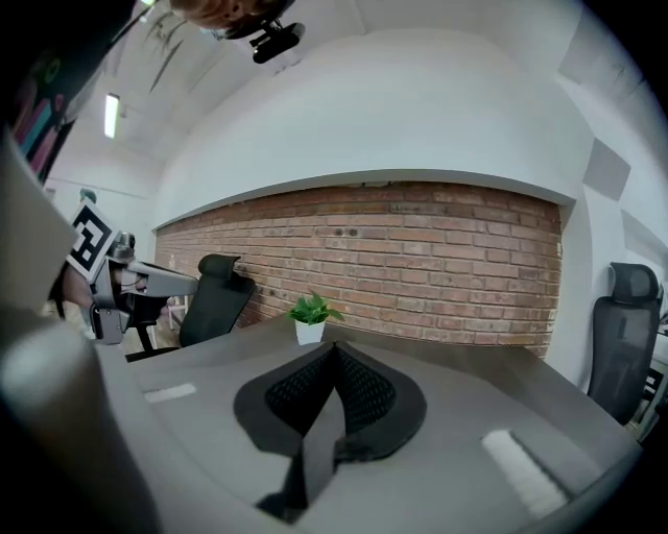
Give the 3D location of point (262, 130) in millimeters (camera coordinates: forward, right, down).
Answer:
(772, -477, -853)

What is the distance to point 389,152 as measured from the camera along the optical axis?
0.504 meters

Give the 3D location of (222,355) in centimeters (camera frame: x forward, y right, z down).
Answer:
(35.7, -33.0, 26.6)

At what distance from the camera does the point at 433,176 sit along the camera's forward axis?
19.55 inches

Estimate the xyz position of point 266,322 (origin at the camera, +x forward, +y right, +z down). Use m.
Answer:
(0.638, -0.311, 0.264)

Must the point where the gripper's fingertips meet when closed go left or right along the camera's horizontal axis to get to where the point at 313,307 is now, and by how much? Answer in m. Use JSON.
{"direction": "left", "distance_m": 0.070}

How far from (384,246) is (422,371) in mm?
477

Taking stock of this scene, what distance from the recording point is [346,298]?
2.301ft

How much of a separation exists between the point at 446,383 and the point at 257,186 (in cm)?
113.0

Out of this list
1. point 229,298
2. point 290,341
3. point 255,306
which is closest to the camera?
point 290,341

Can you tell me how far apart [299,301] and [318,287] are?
0.196 m

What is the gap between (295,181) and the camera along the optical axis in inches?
26.79

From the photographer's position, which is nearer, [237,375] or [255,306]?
[237,375]

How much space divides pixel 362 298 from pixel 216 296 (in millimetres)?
862

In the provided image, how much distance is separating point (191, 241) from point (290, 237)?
1441mm

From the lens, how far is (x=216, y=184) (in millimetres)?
938

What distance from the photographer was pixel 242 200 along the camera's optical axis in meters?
0.943

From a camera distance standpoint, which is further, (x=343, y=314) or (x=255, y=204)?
(x=255, y=204)

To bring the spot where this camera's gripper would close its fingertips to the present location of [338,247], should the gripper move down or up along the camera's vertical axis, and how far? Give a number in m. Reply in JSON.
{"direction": "up", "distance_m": 0.127}

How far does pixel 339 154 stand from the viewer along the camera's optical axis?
0.580 m

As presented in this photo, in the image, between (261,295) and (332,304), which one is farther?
(261,295)

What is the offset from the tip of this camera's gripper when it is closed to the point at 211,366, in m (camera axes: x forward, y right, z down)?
(0.189, -0.316, 0.213)

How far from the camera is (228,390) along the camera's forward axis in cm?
24.1

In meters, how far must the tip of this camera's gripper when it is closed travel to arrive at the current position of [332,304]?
0.632

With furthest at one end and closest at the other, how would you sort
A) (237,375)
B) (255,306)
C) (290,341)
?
(255,306) → (290,341) → (237,375)

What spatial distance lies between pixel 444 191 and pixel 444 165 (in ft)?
0.478

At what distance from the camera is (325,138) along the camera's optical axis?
0.605m
